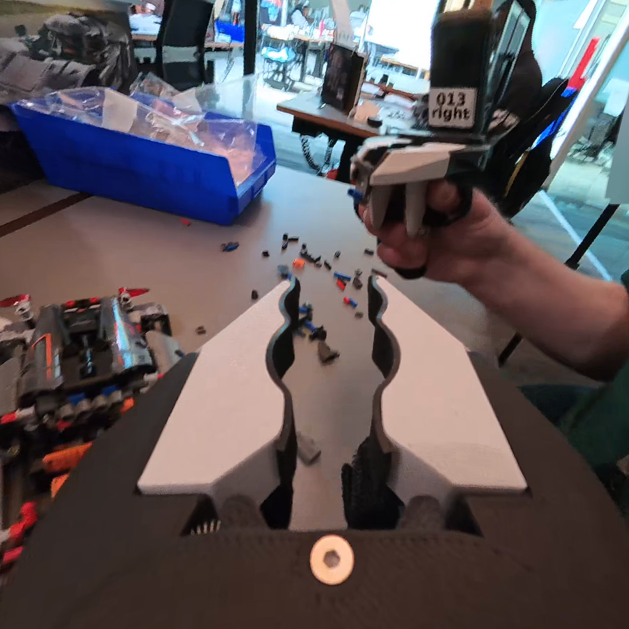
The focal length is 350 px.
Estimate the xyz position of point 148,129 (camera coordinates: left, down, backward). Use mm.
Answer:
(209, -236, -462)

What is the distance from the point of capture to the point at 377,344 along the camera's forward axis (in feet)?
0.34

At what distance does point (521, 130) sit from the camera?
1.76m

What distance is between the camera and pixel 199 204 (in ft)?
1.65

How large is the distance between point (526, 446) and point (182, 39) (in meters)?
2.75

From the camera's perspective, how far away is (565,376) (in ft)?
4.94

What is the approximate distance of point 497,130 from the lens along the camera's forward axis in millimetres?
1738

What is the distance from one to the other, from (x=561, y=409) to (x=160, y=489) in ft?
1.56

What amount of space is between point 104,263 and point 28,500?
0.27m

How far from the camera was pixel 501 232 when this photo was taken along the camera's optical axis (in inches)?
11.70

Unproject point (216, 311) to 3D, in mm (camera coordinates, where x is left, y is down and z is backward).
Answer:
(102, -4, -379)

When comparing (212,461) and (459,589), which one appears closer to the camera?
(459,589)

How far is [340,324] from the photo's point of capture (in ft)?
1.29

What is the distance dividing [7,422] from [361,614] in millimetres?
245

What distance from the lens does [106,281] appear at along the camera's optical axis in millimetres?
389

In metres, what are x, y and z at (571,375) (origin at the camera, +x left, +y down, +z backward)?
(-1.178, 0.276, -1.518)

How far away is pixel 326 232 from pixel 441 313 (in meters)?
0.23

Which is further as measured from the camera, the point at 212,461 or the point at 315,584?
the point at 212,461

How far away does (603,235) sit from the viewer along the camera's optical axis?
2.99 metres

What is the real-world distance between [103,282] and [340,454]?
305mm
